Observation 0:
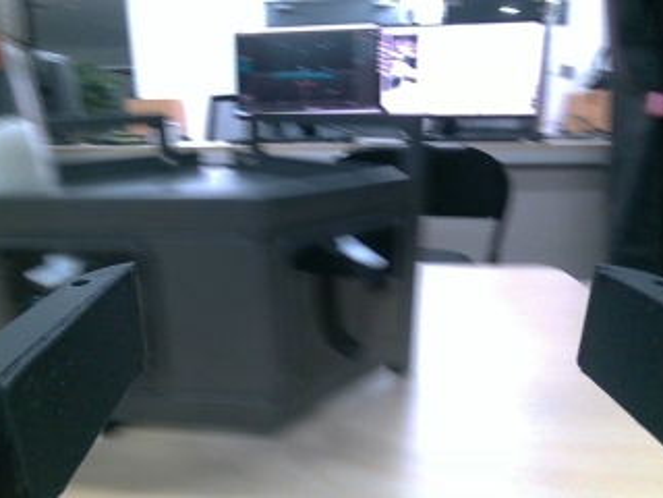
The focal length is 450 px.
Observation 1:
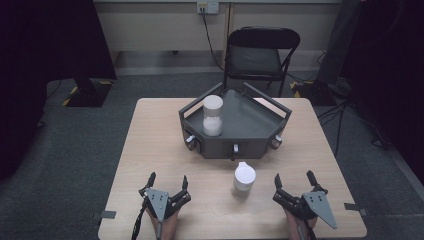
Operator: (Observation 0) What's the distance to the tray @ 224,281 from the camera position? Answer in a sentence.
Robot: The estimated depth of the tray @ 224,281 from the camera is 18 cm.
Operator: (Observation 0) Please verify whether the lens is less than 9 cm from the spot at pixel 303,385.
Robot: no
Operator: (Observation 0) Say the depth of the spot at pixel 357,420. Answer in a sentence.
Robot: Judging by eye, the spot at pixel 357,420 is 22 cm from the camera.
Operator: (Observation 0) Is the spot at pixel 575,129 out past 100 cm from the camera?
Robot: yes
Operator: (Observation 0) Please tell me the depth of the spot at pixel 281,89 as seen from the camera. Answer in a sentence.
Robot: The distance between the lens and the spot at pixel 281,89 is 186 cm.
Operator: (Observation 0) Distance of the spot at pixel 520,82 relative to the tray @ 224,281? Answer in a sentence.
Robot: The Euclidean distance from the tray @ 224,281 to the spot at pixel 520,82 measures 183 cm.
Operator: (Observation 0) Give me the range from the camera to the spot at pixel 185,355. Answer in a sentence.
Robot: The distance between the camera and the spot at pixel 185,355 comes out to 19 cm.
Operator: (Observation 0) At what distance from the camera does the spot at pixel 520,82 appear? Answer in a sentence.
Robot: The spot at pixel 520,82 sits 172 cm from the camera.
